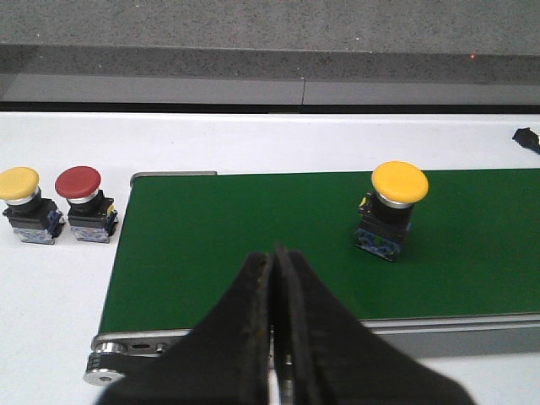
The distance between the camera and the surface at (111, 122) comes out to 21.5 inches.
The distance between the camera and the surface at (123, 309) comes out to 11.6 inches.
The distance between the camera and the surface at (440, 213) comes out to 14.4 inches.
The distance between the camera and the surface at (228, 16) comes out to 22.0 inches.
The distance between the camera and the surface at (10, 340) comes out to 13.5 inches.
